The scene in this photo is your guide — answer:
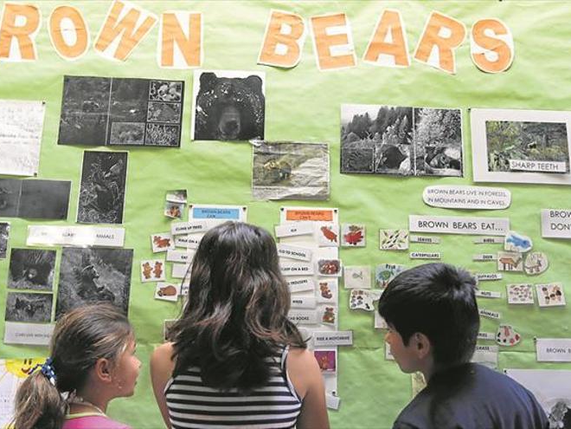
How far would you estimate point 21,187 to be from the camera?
5.39 feet

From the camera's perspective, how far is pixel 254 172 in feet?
5.53

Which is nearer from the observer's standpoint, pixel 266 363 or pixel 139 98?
pixel 266 363

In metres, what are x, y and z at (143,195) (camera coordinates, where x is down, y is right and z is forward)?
(-0.06, -0.42, 1.66)

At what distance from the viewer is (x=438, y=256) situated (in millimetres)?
1682

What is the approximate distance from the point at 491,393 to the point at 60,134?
4.43 ft

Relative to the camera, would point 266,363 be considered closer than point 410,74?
Yes

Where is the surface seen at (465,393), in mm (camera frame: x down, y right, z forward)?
(295, 295, 959)

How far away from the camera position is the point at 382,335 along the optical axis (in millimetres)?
1638

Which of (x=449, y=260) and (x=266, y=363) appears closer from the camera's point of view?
(x=266, y=363)

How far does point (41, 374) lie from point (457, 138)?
1.30 metres

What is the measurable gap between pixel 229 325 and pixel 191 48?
1.03 m

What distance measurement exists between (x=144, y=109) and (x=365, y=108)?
26.3 inches

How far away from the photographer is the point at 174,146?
169cm

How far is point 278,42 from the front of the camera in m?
1.77

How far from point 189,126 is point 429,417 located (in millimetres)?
1101

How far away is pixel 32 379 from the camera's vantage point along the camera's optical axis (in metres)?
1.04

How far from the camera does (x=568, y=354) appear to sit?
1658 millimetres

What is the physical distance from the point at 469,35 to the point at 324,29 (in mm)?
452

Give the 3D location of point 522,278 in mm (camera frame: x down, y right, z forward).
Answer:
(184, 681, 1679)

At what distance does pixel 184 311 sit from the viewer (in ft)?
3.65
